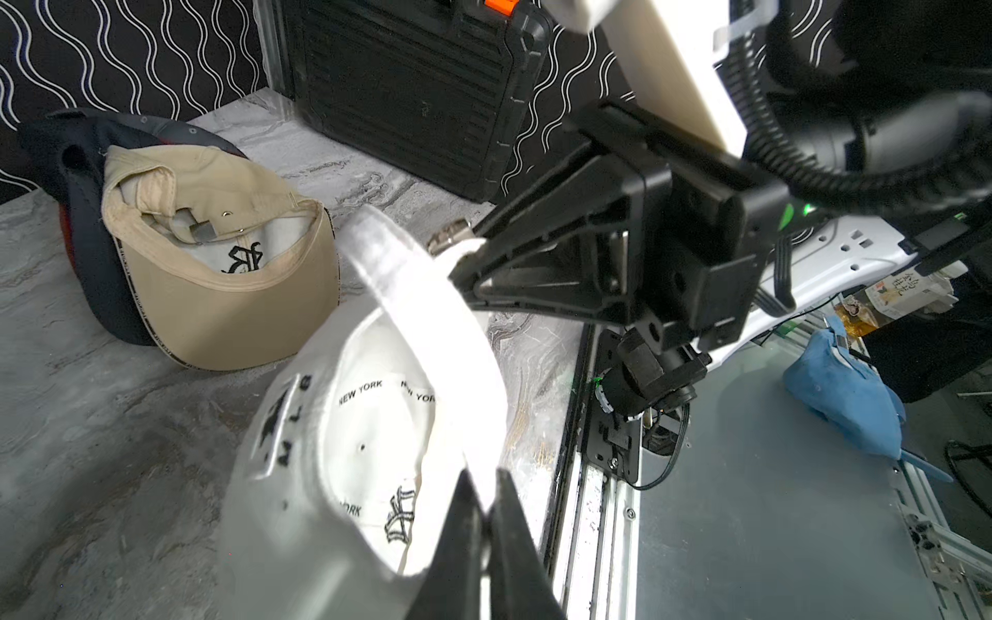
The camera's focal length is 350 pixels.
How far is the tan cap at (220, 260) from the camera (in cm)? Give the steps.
Actual span ≈ 22.5 cm
Opposite edges: (219, 150), (222, 369)
Span in pixels = √((222 − 219)² + (369 − 150)²) = 219 px
Depth = focal length × actual span ÷ span in pixels = 350 × 22.5 ÷ 219 = 36.0 cm
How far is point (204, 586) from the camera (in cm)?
27.5
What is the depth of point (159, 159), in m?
0.346
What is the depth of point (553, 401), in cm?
45.5
